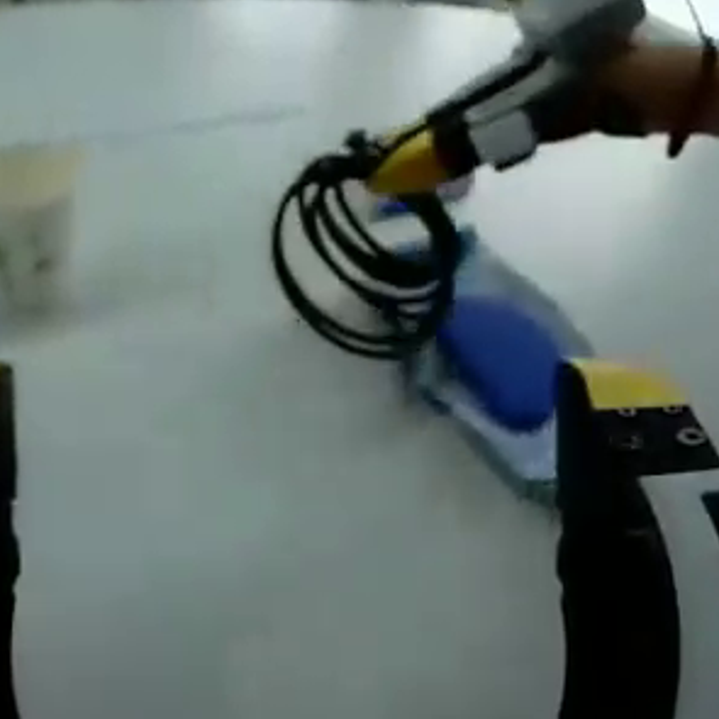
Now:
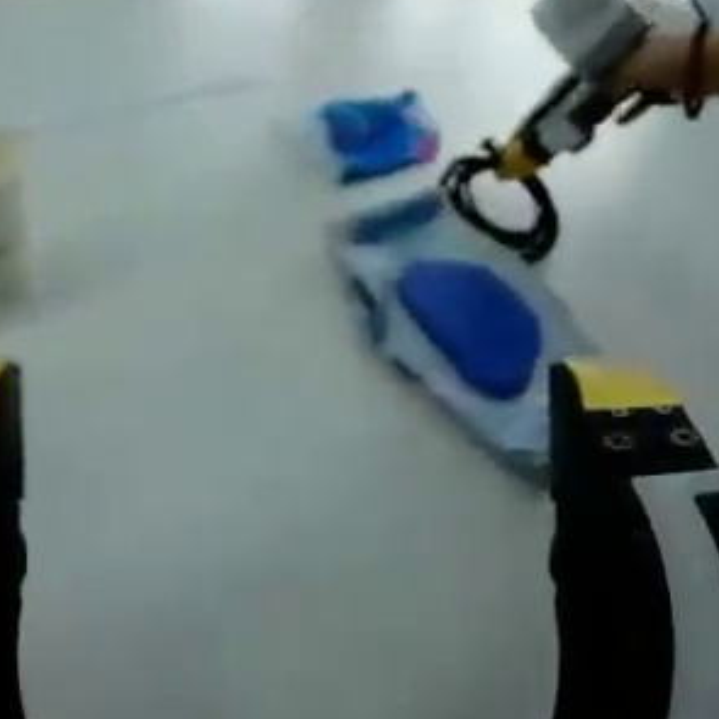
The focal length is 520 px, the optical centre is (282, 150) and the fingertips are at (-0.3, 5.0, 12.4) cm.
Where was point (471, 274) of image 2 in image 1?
[496, 307]
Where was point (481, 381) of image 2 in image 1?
[503, 412]
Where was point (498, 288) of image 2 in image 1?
[521, 322]
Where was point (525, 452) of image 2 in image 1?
[544, 481]
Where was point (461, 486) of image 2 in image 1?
[478, 511]
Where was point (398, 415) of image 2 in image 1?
[417, 442]
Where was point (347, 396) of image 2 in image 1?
[367, 421]
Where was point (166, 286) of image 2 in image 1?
[202, 306]
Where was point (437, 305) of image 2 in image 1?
[463, 338]
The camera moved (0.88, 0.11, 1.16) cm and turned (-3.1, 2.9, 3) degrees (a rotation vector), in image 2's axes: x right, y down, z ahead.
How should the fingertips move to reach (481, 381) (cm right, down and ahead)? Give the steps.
Match in image 1: (503, 412)
Lens distortion: too large to triangulate
Estimated depth ~ 24.6 cm
Right of the camera ~ 10.7 cm
Down from the camera ~ 12.5 cm
From the fingertips = (right, down, depth) - fingertips = (10.7, 12.5, 24.6) - (-0.3, 5.0, 12.4) = (11.0, 7.5, 12.2) cm
Between the fingers? no
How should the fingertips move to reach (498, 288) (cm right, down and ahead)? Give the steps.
Match in image 1: (521, 322)
Lens distortion: too large to triangulate
Estimated depth ~ 30.8 cm
Right of the camera ~ 14.0 cm
Down from the camera ~ 9.0 cm
From the fingertips = (right, down, depth) - fingertips = (14.0, 9.0, 30.8) - (-0.3, 5.0, 12.4) = (14.3, 4.0, 18.4) cm
Between the fingers? no
